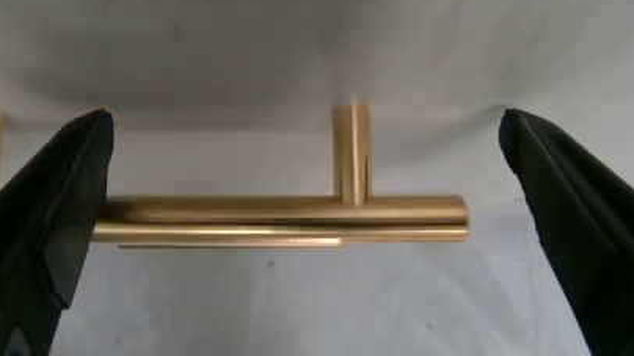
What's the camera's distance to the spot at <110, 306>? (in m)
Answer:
0.477
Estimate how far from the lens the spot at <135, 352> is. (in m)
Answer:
0.476
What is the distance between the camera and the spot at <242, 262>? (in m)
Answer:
0.496
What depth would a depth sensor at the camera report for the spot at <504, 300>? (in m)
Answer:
0.523
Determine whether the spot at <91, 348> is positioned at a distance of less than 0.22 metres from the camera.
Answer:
no
